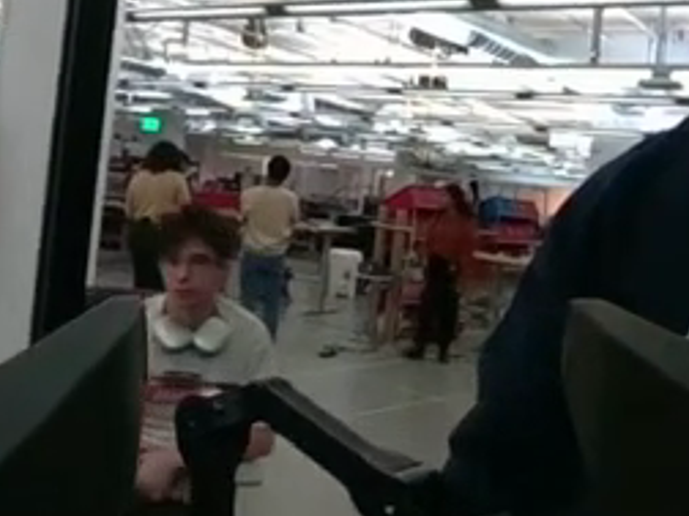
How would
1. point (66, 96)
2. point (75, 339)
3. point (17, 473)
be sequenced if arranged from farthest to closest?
point (66, 96), point (75, 339), point (17, 473)

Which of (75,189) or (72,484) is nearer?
(72,484)

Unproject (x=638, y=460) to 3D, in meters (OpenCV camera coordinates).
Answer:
(0.029, 0.020, 0.092)

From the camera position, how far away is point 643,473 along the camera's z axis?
9.1 cm

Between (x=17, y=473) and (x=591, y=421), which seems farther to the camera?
(x=591, y=421)

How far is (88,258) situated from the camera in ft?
2.475

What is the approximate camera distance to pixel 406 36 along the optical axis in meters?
5.503

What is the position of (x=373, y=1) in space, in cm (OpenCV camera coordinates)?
(16.6, -153.7, 520.8)

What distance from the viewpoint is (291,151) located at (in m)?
5.633

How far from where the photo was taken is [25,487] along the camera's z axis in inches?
2.68

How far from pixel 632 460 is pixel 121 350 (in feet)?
0.173

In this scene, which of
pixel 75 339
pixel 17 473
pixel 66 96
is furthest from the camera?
pixel 66 96

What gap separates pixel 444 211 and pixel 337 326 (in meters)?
0.961

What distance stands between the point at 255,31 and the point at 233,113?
54.0 cm

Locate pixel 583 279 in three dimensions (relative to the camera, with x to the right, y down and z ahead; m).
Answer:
(0.186, 0.016, 0.714)

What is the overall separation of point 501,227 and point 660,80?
1.298m

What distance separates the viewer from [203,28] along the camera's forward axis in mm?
5521

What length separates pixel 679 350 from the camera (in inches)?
3.62

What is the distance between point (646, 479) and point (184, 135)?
5672 millimetres

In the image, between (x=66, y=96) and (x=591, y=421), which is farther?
(x=66, y=96)

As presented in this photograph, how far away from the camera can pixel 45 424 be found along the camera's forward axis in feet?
0.235

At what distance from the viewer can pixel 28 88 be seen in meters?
3.924

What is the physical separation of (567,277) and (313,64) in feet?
16.371
